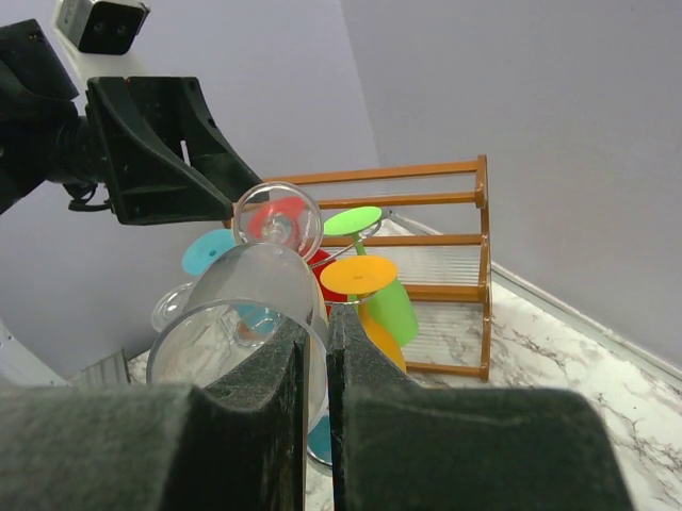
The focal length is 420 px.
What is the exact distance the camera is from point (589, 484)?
3.0 centimetres

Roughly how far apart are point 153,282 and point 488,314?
68.6 cm

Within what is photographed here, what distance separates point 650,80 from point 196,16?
2.334 ft

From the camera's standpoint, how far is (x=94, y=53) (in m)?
0.290

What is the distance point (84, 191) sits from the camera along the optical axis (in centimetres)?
34.9

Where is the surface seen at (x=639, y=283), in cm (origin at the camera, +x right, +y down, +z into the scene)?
(43.4, 3.8, 60.6)

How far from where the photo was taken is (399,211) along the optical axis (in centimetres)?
111.6

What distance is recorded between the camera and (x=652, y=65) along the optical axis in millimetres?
463

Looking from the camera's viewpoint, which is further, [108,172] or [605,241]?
[605,241]

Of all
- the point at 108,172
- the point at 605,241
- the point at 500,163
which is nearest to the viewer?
the point at 108,172

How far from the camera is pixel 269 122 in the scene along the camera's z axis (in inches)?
35.24

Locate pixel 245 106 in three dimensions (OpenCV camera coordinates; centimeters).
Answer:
(-20.0, -30.9, 85.7)

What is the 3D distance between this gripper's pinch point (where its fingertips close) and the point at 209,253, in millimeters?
395

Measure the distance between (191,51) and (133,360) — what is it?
64.8cm

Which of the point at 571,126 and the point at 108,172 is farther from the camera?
the point at 571,126

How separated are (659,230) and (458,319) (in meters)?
0.341

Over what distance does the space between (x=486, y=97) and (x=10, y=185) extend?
0.645 m

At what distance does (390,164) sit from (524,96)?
17.47 inches

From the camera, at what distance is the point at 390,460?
31 millimetres

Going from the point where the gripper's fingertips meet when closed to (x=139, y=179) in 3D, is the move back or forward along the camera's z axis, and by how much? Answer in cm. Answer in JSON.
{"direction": "forward", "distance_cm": 13.6}

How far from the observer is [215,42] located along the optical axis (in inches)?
30.70

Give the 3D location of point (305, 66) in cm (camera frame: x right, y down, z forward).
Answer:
(-8.0, -40.5, 88.6)

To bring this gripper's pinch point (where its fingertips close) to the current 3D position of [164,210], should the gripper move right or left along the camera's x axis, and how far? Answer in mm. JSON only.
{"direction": "left", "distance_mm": 119}

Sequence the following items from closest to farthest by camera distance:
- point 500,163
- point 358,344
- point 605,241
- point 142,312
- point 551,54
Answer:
1. point 358,344
2. point 551,54
3. point 605,241
4. point 500,163
5. point 142,312

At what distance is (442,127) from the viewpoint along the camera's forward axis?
0.809 metres

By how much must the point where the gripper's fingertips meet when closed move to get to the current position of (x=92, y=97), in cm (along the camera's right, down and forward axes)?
(-15.7, -12.3, 12.1)

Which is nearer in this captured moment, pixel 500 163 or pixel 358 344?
pixel 358 344
